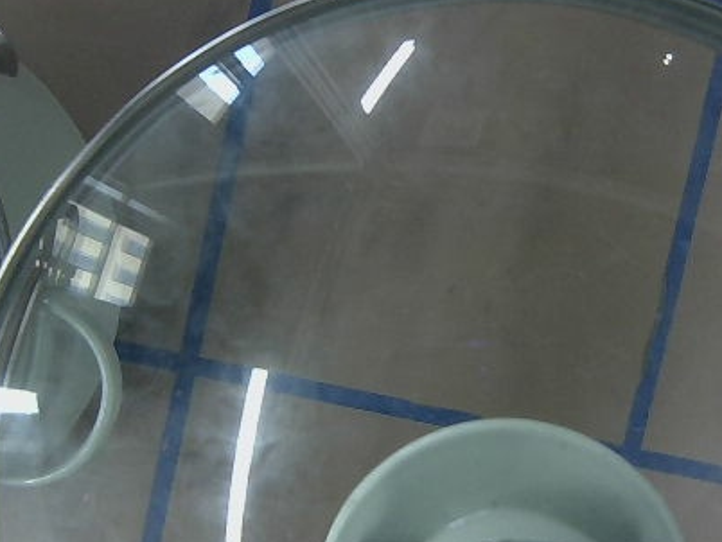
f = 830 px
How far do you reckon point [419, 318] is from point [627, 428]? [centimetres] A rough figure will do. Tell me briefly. The actual distance between point [419, 318] and point [627, 428] is close to 14 centimetres.
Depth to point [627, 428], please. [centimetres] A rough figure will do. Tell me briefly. The z-distance from the camera to point [627, 428] is 45 centimetres.
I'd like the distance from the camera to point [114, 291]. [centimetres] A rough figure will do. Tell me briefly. The camera sees point [114, 291] at a depth of 21 centimetres.
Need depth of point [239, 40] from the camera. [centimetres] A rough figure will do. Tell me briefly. The depth of point [239, 40] is 18 centimetres.
